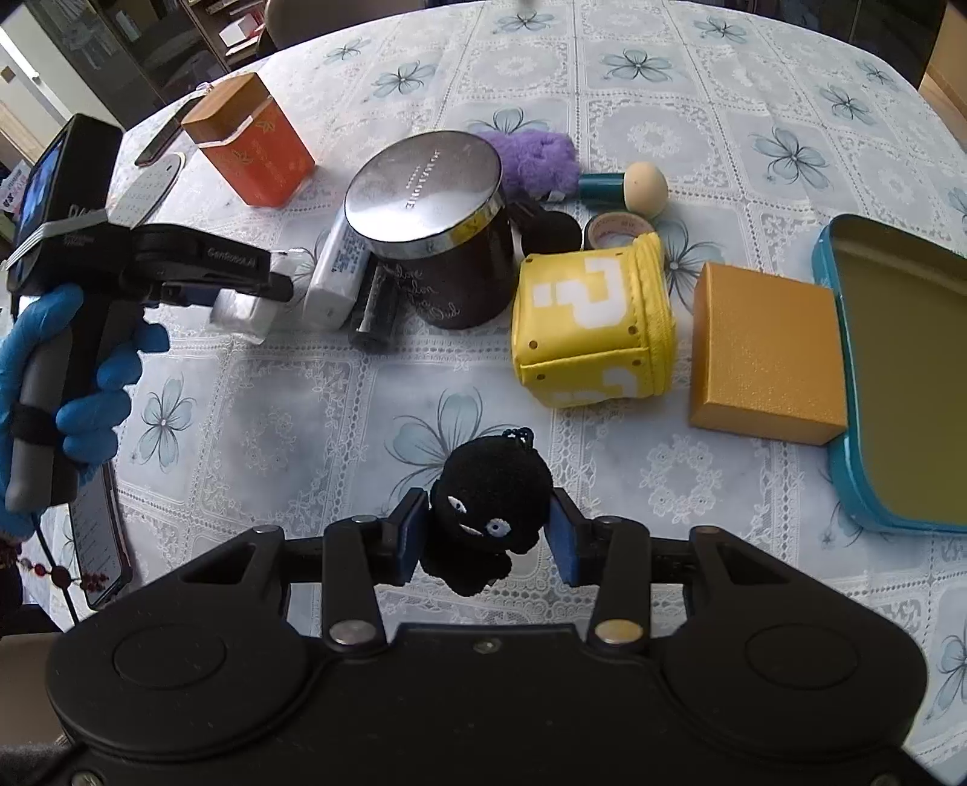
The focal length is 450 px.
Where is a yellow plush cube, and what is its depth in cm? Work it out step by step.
Location: (590, 321)
Edge pixels: (510, 336), (672, 311)
Size in the image = √((672 − 510)² + (336 − 311)²) = 164 px
Actual size ≈ 7.5 cm
Distance = focal length × actual size / size in the image = 450 × 7.5 / 164 = 20.6 cm
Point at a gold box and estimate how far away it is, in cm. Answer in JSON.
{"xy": [765, 357], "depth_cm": 20.7}
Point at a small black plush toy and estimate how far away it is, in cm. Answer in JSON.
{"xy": [490, 502], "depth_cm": 12.2}
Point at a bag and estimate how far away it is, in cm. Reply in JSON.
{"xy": [248, 312], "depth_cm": 26.3}
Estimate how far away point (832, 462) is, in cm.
20.2
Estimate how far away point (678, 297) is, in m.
0.269
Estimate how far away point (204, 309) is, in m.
0.353
